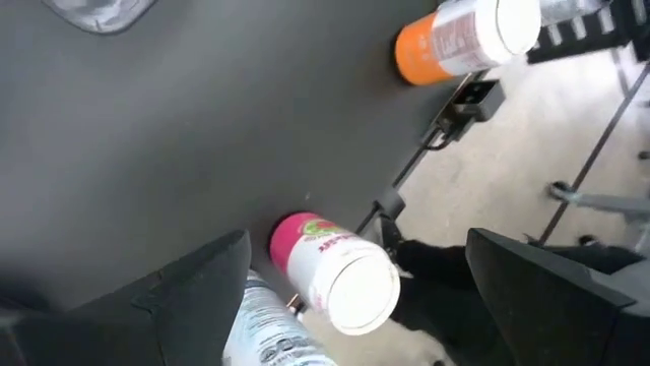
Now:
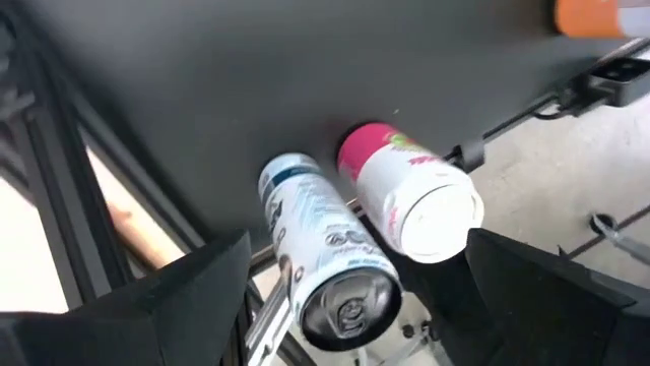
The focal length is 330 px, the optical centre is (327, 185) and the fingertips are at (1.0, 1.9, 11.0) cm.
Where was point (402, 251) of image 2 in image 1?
[339, 332]
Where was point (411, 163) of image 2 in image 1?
[321, 250]
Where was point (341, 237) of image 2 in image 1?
[273, 351]
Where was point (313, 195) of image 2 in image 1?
[247, 313]
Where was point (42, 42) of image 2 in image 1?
out of view
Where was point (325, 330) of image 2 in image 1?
out of view
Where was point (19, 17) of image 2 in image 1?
out of view
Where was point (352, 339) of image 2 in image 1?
out of view
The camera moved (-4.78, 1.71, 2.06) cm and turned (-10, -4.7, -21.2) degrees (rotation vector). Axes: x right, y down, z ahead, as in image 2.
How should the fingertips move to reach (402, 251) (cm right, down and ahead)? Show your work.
Match in image 1: (339, 332)
Lens distortion: small
With the camera's turn undone = (339, 332) rotated by (10, 4.7, 21.2) degrees = (323, 268)
Disparity in x = 323 - 402 = -79 px
Pixels from centre = 323 - 327 = -4 px
Depth = (focal length × move right - pixels from centre × move ahead) / disparity = (330 × (-4.78) - (-4) × 2.06) / (-79) = (-1577.4 - (-8.24)) / (-79) = -1569.16 / (-79) = 19.9 cm
Right of the camera = (x - centre x) × depth / focal length = (402 - 327) × 19.9 / 330 = 4.5 cm
Down from the camera = (y - centre y) × depth / focal length = (251 - 185) × 19.9 / 330 = 4.0 cm
Offset = (right, down, depth) - fingertips = (4.5, 4.0, 19.9) - (1.0, 1.9, 11.0) = (3.5, 2.1, 8.9) cm
Between the fingers? no
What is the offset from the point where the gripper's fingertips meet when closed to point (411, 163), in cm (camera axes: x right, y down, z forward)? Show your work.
Match in image 1: (321, 250)
Lens distortion: small
With the camera's turn undone = (321, 250) rotated by (10, 4.7, 21.2) degrees = (335, 191)
Disparity in x = 335 - 411 = -76 px
Pixels from centre = 335 - 327 = 8 px
Depth = (focal length × move right - pixels from centre × move ahead) / disparity = (330 × (-4.78) - 8 × 2.06) / (-76) = (-1577.4 - 16.48) / (-76) = -1593.88 / (-76) = 21.0 cm
Right of the camera = (x - centre x) × depth / focal length = (411 - 327) × 21.0 / 330 = 5.3 cm
Down from the camera = (y - centre y) × depth / focal length = (163 - 185) × 21.0 / 330 = -1.4 cm
Offset = (right, down, depth) - fingertips = (5.3, -1.4, 21.0) - (1.0, 1.9, 11.0) = (4.3, -3.3, 10.0) cm
Between the fingers? no
